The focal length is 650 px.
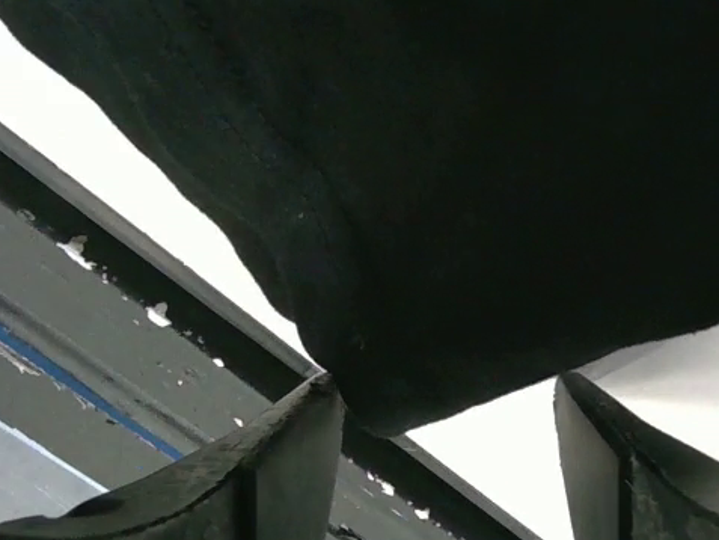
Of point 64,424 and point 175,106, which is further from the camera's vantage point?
point 64,424

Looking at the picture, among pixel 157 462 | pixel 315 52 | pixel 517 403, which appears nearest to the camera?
pixel 315 52

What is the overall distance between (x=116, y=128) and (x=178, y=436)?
0.122 metres

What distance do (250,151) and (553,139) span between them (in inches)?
2.25

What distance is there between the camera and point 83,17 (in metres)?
0.124

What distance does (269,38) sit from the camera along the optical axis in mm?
118

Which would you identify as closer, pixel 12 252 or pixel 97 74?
pixel 97 74

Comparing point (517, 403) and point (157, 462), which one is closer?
point (517, 403)

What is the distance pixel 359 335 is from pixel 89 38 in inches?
2.90

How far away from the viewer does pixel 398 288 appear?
0.429ft

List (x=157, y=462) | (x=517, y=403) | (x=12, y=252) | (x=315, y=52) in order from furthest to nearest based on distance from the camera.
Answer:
(x=157, y=462) → (x=12, y=252) → (x=517, y=403) → (x=315, y=52)

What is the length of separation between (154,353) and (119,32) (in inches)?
4.17

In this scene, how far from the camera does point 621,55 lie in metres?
0.094

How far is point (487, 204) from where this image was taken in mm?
115

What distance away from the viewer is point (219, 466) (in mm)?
92

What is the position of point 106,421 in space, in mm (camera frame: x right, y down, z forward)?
(-88, 53, 239)

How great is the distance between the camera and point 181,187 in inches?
5.64

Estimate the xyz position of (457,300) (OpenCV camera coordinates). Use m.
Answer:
(0.019, 0.006, 0.126)

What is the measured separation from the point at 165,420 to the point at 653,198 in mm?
178

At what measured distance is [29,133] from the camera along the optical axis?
16.6 centimetres

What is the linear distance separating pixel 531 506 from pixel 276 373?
8.3 centimetres

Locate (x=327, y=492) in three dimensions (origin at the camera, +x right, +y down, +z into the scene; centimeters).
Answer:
(-0.6, 4.4, 13.0)

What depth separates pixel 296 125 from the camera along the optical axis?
4.93 inches
